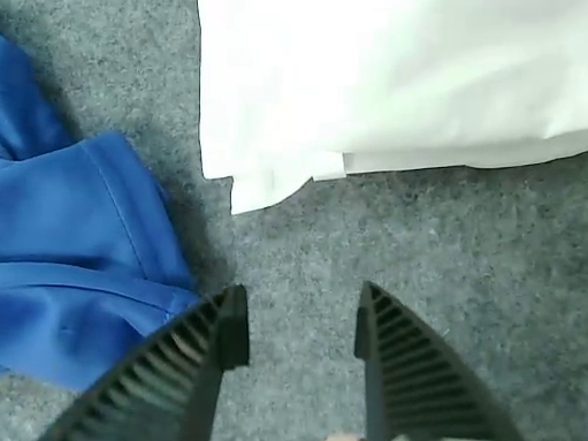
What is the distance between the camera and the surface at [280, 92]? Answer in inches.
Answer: approximately 8.5 inches
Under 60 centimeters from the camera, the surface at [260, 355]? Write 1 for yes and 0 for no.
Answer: 1
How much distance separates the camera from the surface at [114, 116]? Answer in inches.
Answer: approximately 9.4 inches
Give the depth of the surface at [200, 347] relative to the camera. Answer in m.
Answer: approximately 0.106 meters
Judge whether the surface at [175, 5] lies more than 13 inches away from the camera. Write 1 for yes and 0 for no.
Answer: 0
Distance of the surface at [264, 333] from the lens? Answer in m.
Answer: approximately 0.234 meters
